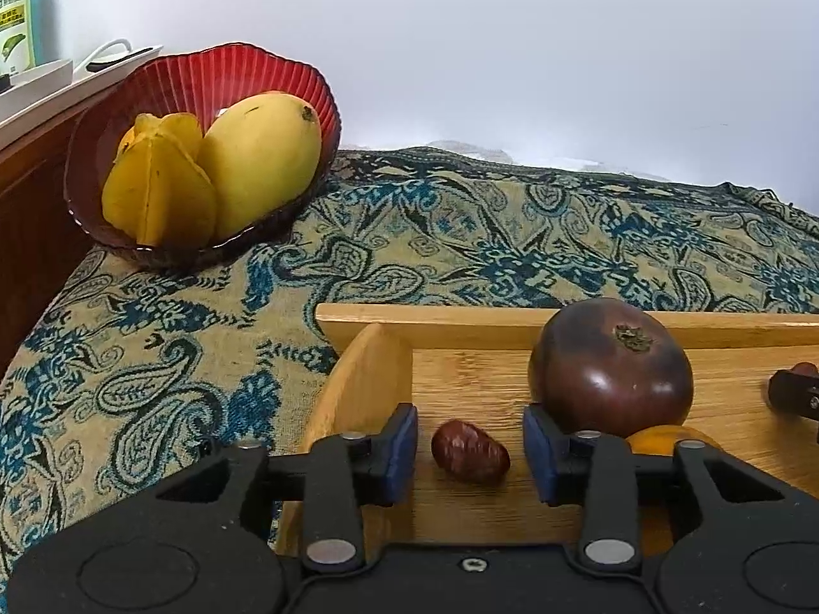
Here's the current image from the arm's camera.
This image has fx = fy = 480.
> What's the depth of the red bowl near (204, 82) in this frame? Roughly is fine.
about 34 cm
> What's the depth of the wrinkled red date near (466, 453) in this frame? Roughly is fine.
about 15 cm
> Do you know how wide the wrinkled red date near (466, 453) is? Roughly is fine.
about 2 cm
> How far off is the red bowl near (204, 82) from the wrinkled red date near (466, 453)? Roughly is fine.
about 38 cm
